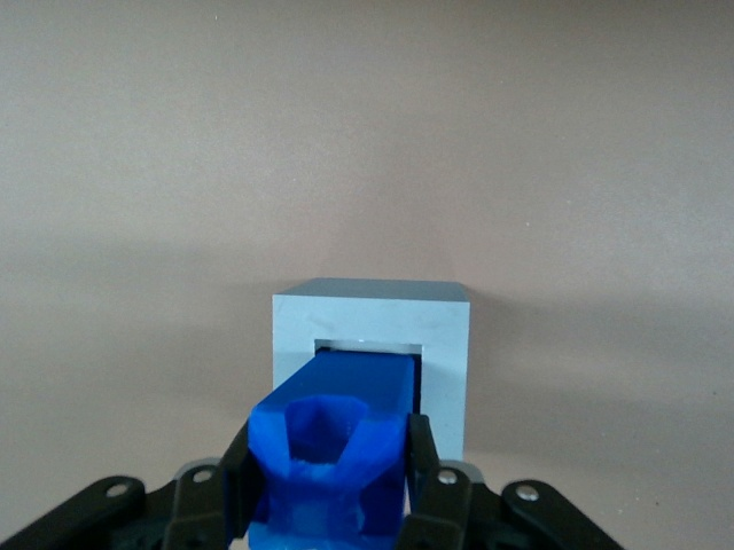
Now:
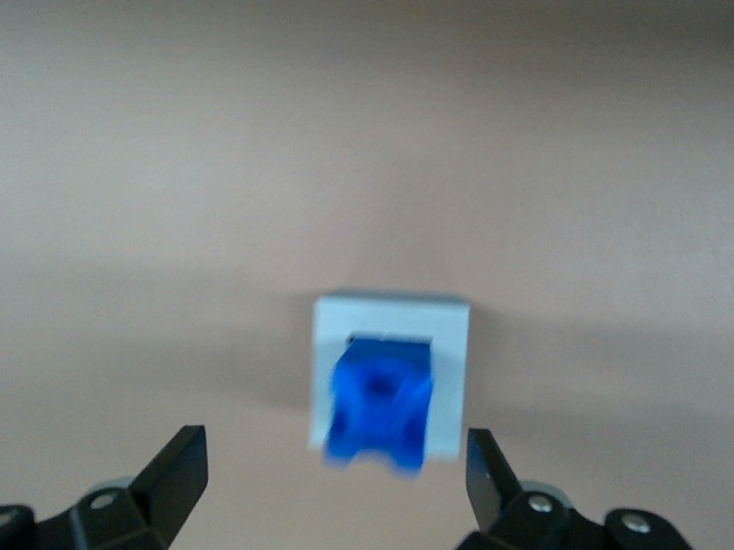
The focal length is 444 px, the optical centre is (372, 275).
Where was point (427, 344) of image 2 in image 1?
[415, 353]
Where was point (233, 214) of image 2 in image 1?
[183, 187]
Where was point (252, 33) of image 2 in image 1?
out of view
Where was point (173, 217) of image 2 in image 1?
[112, 191]
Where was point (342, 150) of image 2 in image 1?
[312, 103]
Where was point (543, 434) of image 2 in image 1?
[561, 447]
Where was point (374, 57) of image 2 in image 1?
out of view
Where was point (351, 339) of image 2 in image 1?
[318, 348]
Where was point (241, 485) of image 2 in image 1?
hidden
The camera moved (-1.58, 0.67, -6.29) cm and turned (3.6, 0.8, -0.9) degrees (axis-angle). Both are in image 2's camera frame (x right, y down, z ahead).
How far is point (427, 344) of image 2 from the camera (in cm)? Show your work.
In image 1: (415, 353)
Lens distortion: small
With the camera's turn undone = (415, 353) rotated by (-3.6, -0.8, 0.9) degrees = (408, 383)
Shift in y = 383 - 344 = 39 px
Pixels from centre = 383 - 275 = 108 px
Depth = (focal length * move down - pixels from centre * move ahead) / shift = (444 * 0.67 - 108 * (-6.29)) / 39 = (297.48 - (-679.32)) / 39 = 976.8 / 39 = 25.0 cm
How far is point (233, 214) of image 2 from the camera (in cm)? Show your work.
In image 1: (183, 187)
Lens distortion: small
With the camera's turn undone = (183, 187) rotated by (-3.6, -0.8, 0.9) degrees = (179, 212)
Shift in x = 179 - 233 = -54 px
Pixels from centre = 179 - 372 = -193 px
Depth = (focal length * move right - pixels from centre * move ahead) / shift = (444 * (-1.58) - (-193) * (-6.29)) / (-54) = (-701.52 - 1213.97) / (-54) = -1915.49 / (-54) = 35.5 cm
